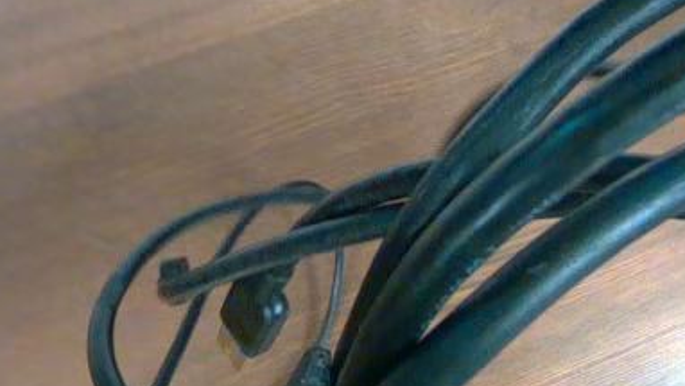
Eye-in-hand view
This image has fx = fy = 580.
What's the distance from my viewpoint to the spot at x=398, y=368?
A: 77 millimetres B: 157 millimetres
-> A
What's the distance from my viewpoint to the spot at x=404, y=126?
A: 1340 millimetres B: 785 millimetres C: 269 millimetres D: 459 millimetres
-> D
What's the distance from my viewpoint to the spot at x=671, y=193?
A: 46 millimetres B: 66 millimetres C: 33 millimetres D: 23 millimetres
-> B
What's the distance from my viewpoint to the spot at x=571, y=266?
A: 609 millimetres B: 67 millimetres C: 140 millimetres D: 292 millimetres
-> B
